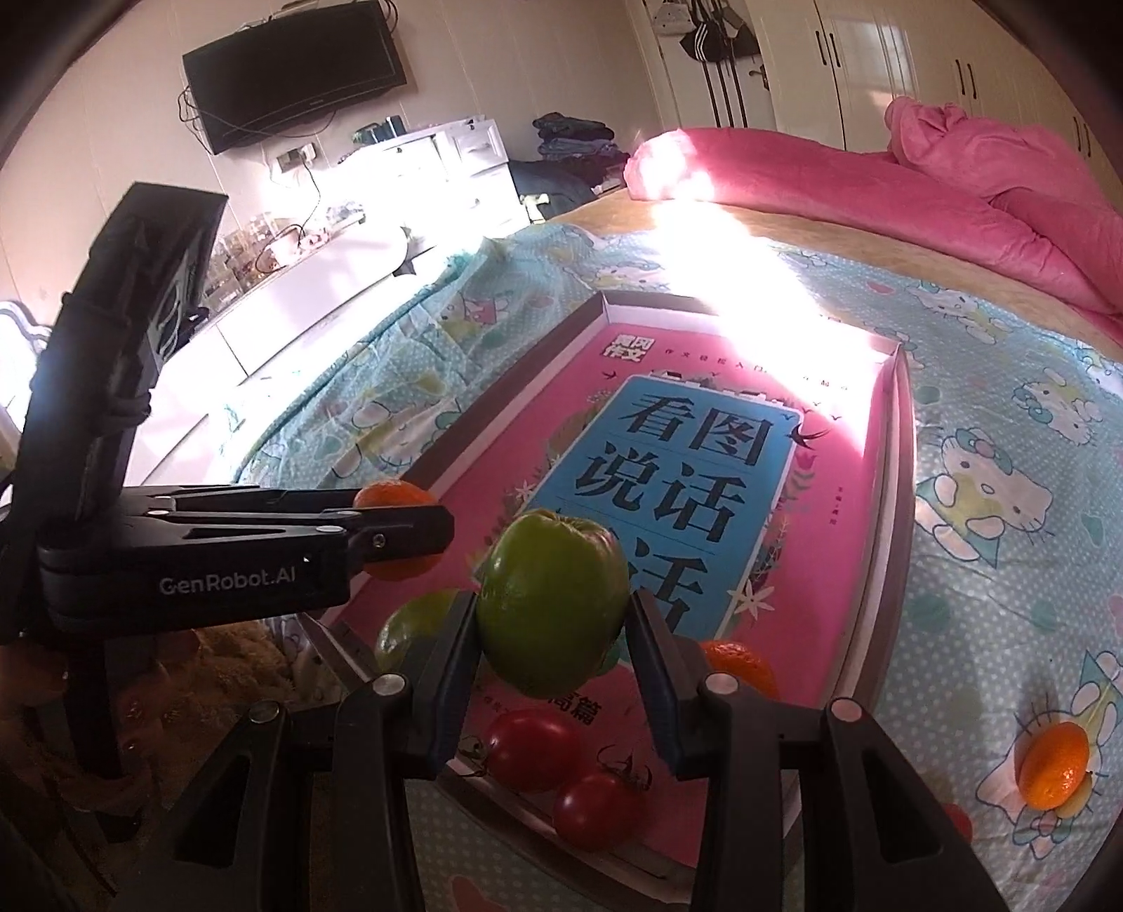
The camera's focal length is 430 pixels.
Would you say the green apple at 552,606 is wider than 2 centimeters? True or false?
true
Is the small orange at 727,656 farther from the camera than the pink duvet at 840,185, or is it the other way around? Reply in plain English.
The pink duvet, I'd say.
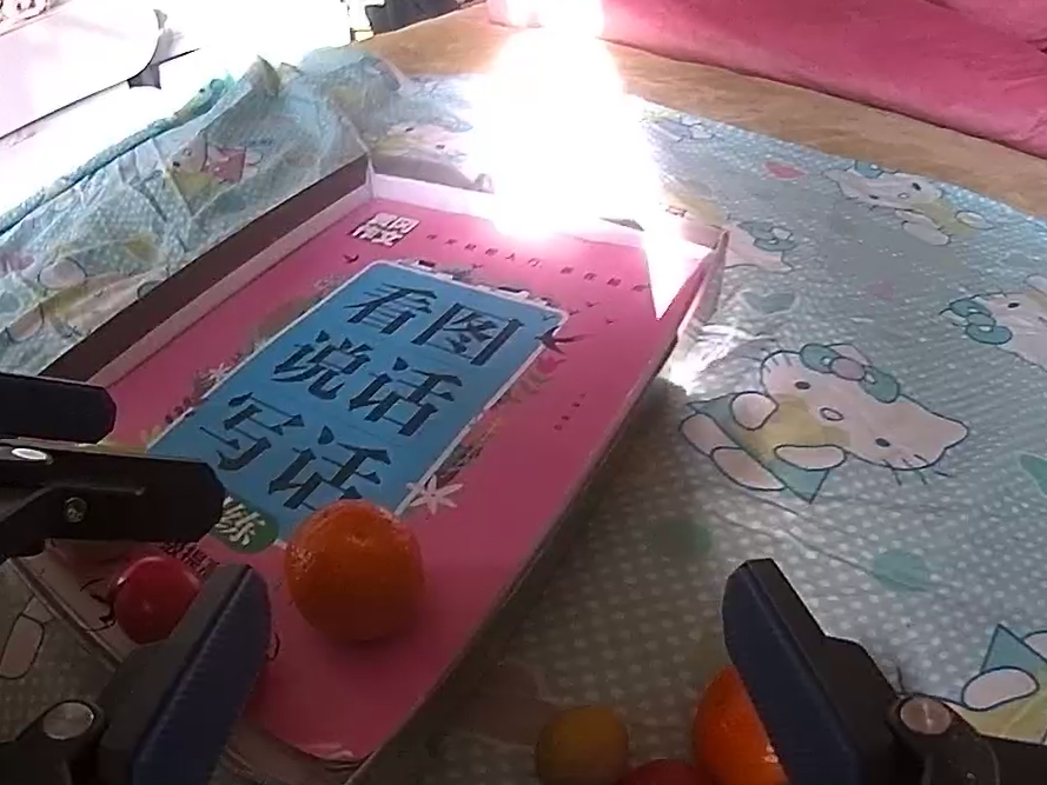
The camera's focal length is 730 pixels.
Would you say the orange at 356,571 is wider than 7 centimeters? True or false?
false
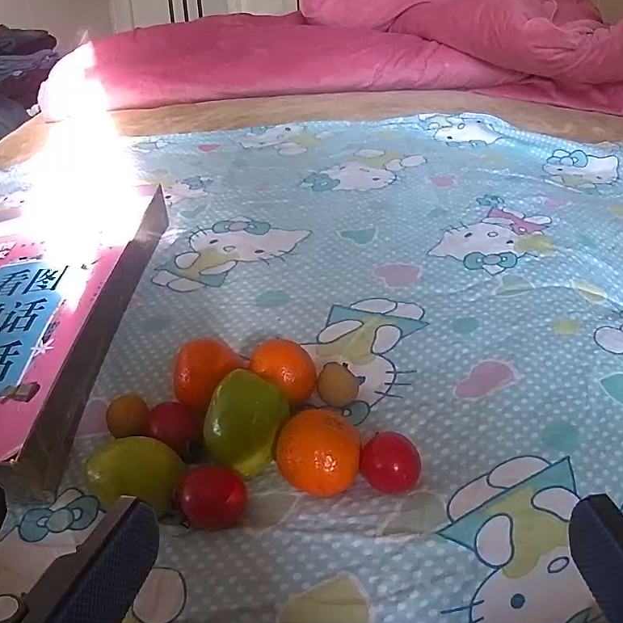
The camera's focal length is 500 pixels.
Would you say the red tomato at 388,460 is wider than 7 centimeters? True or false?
false
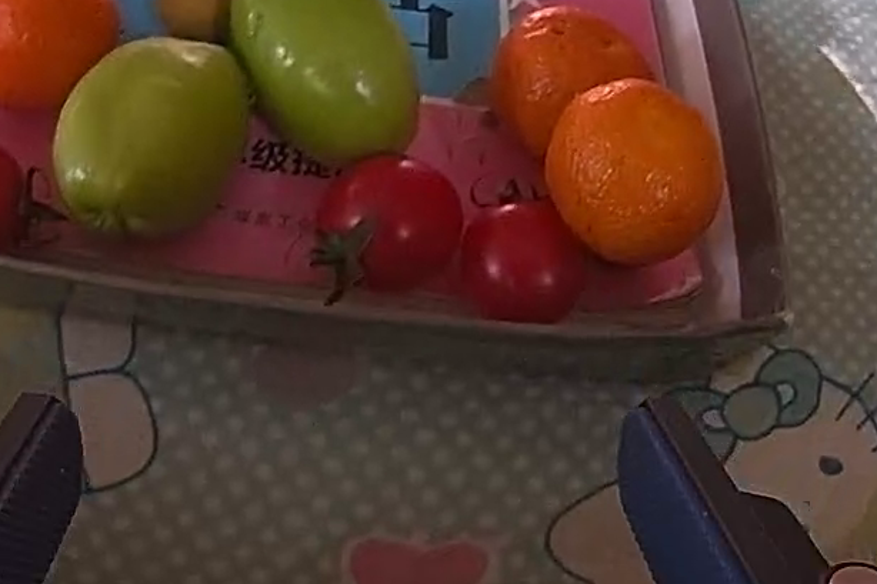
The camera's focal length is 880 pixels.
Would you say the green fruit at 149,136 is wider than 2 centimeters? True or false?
true
